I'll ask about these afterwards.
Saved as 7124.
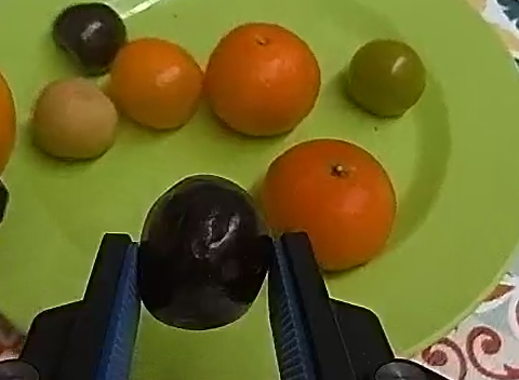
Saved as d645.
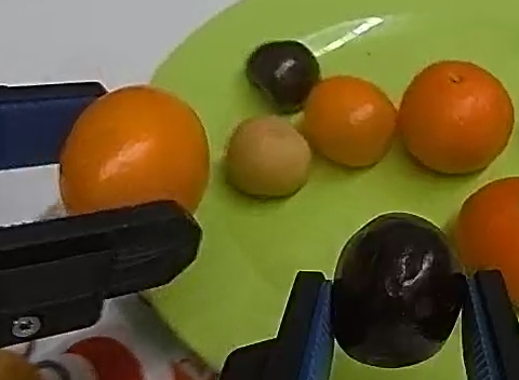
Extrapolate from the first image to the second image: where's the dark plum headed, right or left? right
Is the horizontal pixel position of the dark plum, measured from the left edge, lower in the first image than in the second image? yes
